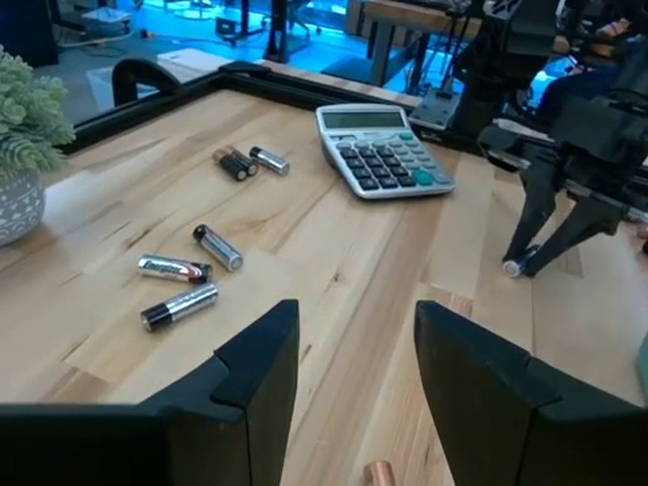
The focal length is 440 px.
farther object (the spot at (635, 394) | the spot at (417, 196)): the spot at (417, 196)
farther object (the spot at (334, 92) | the spot at (312, 409)): the spot at (334, 92)
farther object (the spot at (53, 362) | the spot at (324, 99)): the spot at (324, 99)
depth reading for the spot at (289, 39): 460.0 cm
d(the spot at (312, 409), the spot at (334, 92)): 53.1 cm
3D dist the spot at (53, 362) to the spot at (324, 99): 50.0 cm
